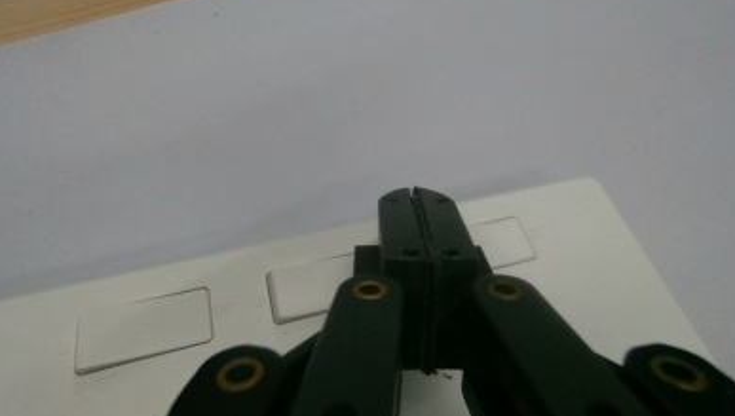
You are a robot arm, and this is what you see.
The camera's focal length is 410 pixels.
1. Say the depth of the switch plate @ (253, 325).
The switch plate @ (253, 325) sits about 10.0 cm away.
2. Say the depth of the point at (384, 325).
The point at (384, 325) sits about 6.3 cm away.
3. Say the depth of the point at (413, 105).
The point at (413, 105) sits about 17.5 cm away.
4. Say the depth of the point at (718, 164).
The point at (718, 164) sits about 17.3 cm away.
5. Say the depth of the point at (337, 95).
The point at (337, 95) sits about 17.4 cm away.
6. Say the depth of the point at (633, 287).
The point at (633, 287) sits about 11.4 cm away.
